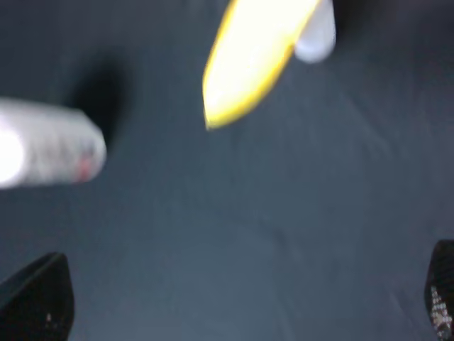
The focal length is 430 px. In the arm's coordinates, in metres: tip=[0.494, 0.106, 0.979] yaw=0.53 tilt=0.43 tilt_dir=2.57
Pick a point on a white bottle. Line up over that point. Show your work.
White bottle: pixel (43, 153)
Where the gripper would land: (293, 203)
Error right in the image: about -0.185 m
Error up in the image: about 0.042 m
Image right, in the arm's axes = (cos(yaw), sin(yaw)) = (cos(0.53), sin(0.53)) = (0.863, 0.506)
Image up, in the arm's axes = (-sin(yaw), cos(yaw)) = (-0.506, 0.863)
Move = error right * image right + error up * image up = -0.185 * (0.863, 0.506) + 0.042 * (-0.506, 0.863) = (-0.181, -0.057) m
Target = tip + move = (0.494, 0.106) + (-0.181, -0.057) = (0.313, 0.049) m
Length of the move = sqrt((-0.181)^2 + (-0.057)^2) = 0.190 m
Lined up to begin with (within 0.02 m)? 0.190 >= 0.02, so no
